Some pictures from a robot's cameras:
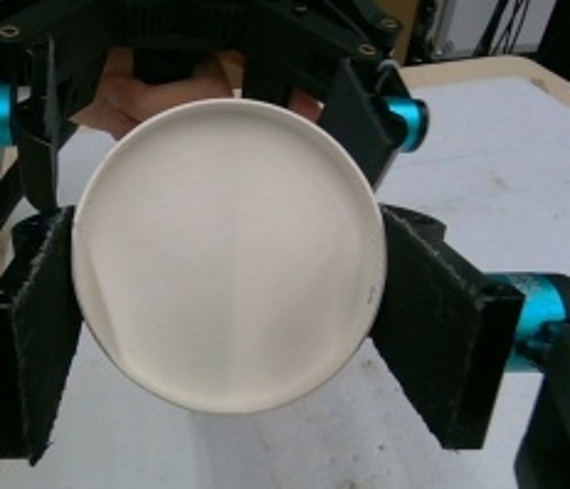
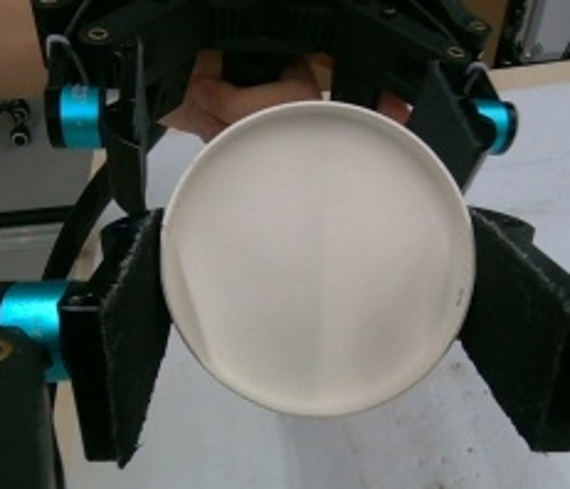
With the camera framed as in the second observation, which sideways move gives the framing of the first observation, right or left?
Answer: right
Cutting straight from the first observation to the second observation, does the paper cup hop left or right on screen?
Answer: right
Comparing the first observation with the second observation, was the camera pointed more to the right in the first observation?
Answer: yes
